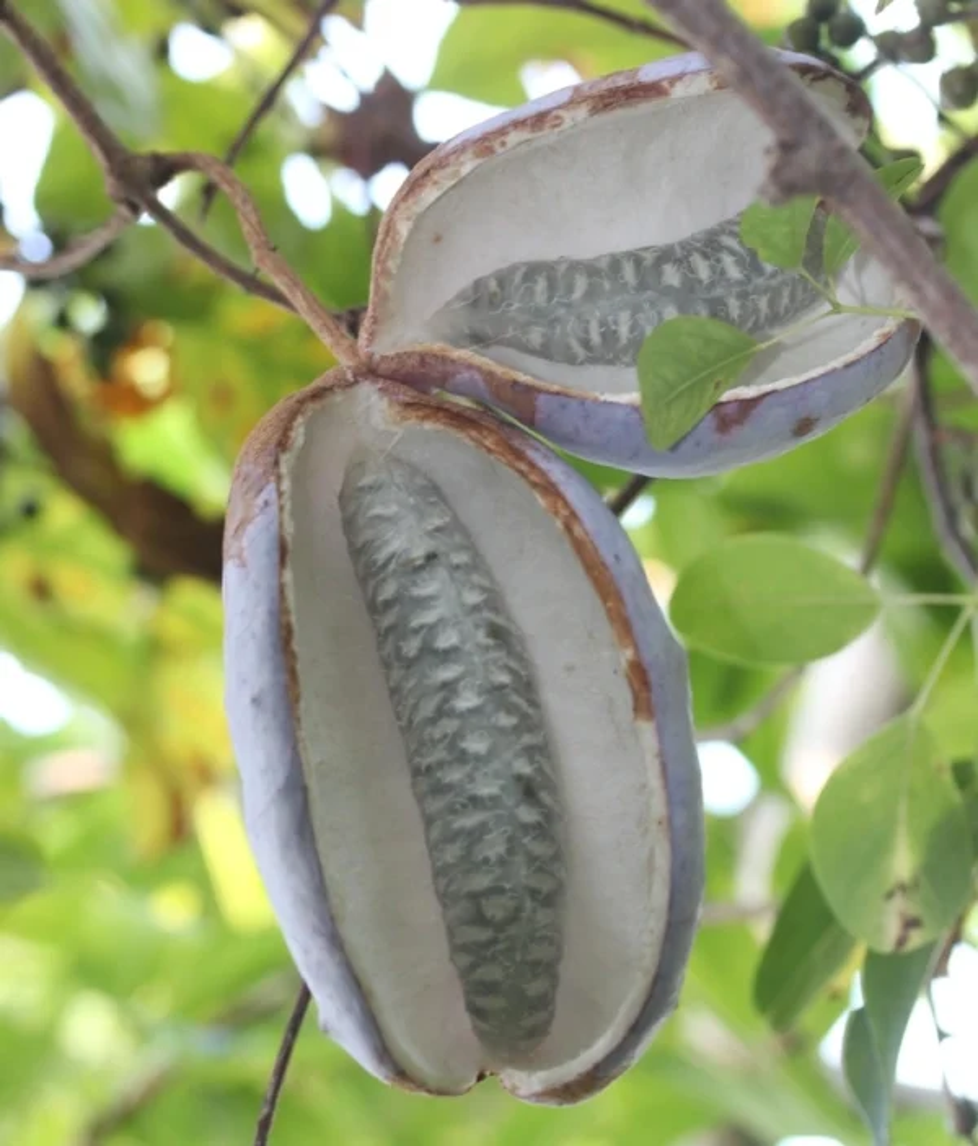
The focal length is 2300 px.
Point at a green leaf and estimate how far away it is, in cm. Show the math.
Position in the image: (894, 840)
Endpoints: (890, 724), (895, 951)
Apparent span = √((895 - 890)² + (951 - 724)²) = 227 px
Actual span ≈ 3.1 cm
Depth = focal length × actual span / apparent span = 2300 × 3.1 / 227 = 31.4 cm
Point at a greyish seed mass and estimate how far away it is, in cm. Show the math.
Position in the image: (466, 744)
Endpoints: (388, 455), (535, 1042)
Apparent span = √((535 - 388)² + (1042 - 455)²) = 605 px
Actual span ≈ 7.1 cm
Depth = focal length × actual span / apparent span = 2300 × 7.1 / 605 = 27.0 cm
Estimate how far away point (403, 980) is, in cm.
26.2
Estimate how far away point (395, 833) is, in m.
0.27
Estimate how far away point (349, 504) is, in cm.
27.4
